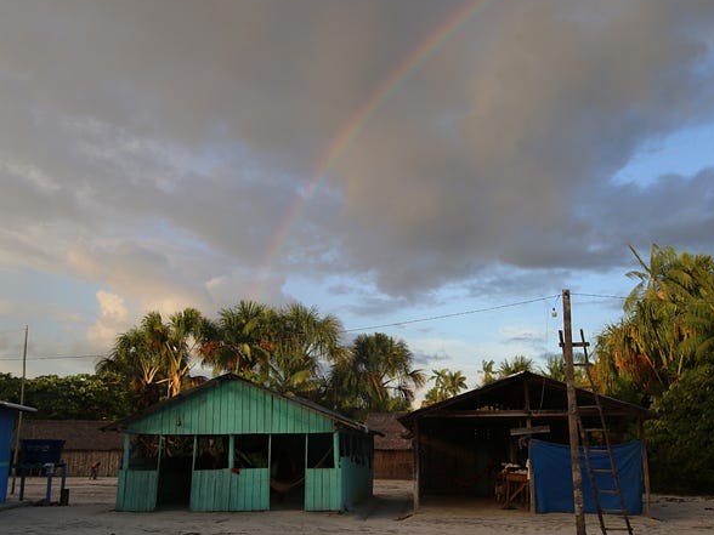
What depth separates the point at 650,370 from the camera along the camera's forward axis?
3224 centimetres

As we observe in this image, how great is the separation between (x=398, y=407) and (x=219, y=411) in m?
32.8

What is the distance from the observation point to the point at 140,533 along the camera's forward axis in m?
15.0

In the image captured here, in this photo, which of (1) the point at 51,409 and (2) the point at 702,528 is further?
(1) the point at 51,409

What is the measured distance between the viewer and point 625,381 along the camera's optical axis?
32535 millimetres

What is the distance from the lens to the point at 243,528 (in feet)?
52.1

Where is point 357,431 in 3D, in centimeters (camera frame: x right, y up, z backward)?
(2, -490, -2017)

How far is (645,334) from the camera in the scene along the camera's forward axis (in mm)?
31897

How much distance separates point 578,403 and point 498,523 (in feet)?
16.9

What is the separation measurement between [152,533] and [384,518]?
6.52m

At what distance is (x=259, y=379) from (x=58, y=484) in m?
11.8

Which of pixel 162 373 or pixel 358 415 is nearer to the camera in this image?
pixel 162 373

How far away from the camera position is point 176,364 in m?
36.1

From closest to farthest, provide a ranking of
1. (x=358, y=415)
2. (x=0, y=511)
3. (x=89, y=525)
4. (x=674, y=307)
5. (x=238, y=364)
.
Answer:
(x=89, y=525), (x=0, y=511), (x=674, y=307), (x=238, y=364), (x=358, y=415)

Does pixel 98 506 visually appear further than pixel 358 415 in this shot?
No

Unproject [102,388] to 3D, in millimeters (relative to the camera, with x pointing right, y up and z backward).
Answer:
(-19826, -9476, -52926)

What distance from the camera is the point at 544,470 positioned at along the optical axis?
19287 mm

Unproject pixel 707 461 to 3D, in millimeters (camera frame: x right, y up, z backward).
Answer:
(14611, -8108, -28003)

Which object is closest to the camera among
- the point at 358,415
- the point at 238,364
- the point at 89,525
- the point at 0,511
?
the point at 89,525

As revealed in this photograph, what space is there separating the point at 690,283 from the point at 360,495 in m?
18.9

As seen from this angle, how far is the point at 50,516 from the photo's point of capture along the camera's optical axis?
18351 mm

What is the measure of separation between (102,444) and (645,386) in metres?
31.8

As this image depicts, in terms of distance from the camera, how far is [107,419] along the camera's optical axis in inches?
2054
